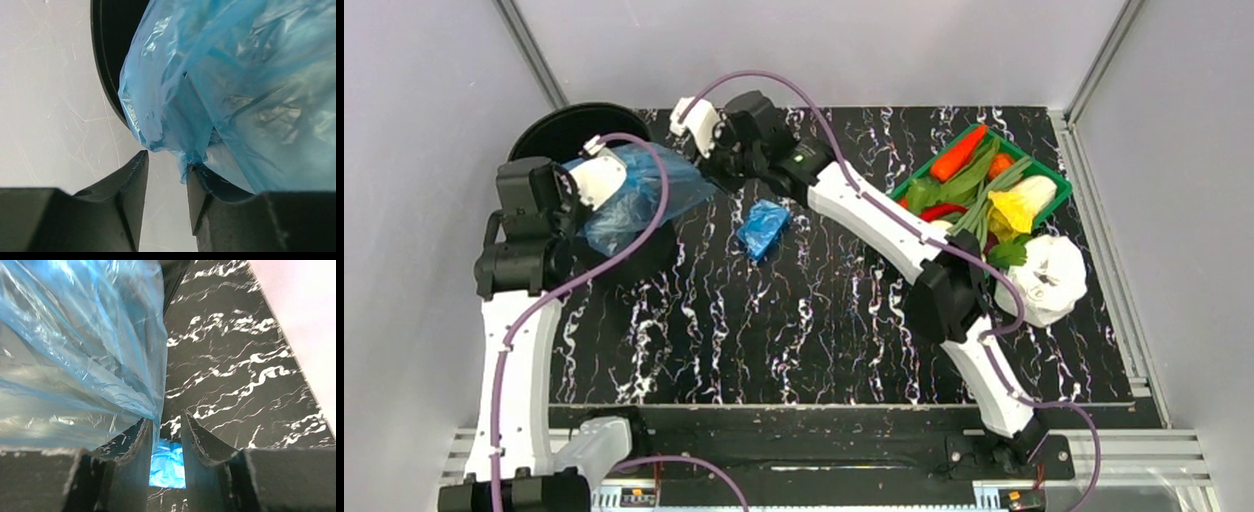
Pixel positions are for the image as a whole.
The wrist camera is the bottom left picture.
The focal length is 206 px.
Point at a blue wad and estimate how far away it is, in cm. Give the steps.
Position in the image: (168, 467)
Opposite edges: (167, 440), (167, 487)
Size in the image = 487 - 440 = 47 px
Physical size: about 7.3 cm
Depth = focal length * physical size / size in the image = 206 * 7.3 / 47 = 32.0 cm
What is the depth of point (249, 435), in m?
0.40
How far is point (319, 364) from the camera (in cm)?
41.4
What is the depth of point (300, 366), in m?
0.46
